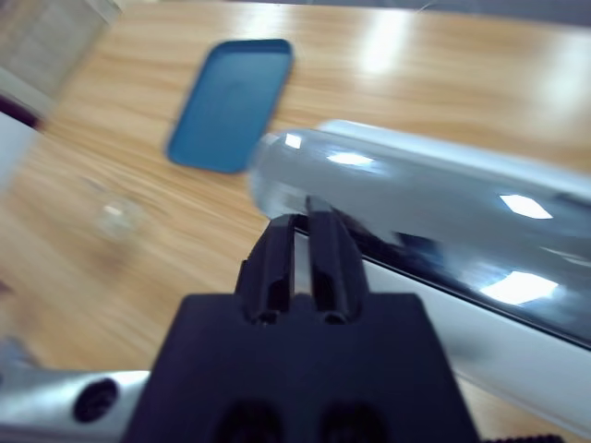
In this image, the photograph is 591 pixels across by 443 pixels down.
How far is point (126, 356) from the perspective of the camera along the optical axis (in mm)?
373

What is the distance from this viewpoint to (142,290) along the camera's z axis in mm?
394

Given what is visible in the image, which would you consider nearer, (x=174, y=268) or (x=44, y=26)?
(x=174, y=268)

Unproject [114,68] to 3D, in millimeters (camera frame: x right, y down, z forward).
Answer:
(-390, -341, 558)

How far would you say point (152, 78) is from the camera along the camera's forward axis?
51.4cm

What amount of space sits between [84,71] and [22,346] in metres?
0.564

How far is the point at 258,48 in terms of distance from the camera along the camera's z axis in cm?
44.8

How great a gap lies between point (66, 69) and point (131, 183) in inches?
19.71

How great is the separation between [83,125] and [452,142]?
25.79 inches

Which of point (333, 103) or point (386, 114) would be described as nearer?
point (386, 114)

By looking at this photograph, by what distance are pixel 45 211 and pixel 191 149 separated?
0.316m

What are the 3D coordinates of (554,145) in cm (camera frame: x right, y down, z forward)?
(27.7, -9.7, 29.6)

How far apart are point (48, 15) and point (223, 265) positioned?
78.8 cm

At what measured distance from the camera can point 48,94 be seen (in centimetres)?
64.9

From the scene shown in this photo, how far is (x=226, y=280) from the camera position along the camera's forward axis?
0.363 meters

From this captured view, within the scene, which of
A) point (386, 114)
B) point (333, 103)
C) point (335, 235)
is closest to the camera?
point (335, 235)

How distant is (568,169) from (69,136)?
0.802m

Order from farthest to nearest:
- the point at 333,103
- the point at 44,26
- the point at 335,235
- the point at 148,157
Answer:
the point at 44,26
the point at 148,157
the point at 333,103
the point at 335,235

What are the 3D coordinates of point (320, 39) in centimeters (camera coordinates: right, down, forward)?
(2.8, -30.1, 42.3)

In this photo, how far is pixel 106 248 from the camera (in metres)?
0.434

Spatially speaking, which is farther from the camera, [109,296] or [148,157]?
[148,157]

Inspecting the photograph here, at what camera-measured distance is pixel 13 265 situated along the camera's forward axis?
48.2cm

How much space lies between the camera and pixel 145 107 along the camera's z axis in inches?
19.59
